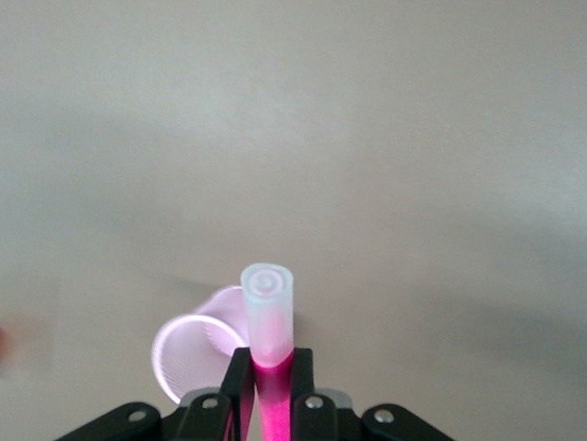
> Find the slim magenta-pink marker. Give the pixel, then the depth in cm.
(270, 385), 14.6cm
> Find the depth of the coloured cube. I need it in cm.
I can't see the coloured cube here.
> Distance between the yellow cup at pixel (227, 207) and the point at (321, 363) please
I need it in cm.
There isn't a yellow cup in this view.
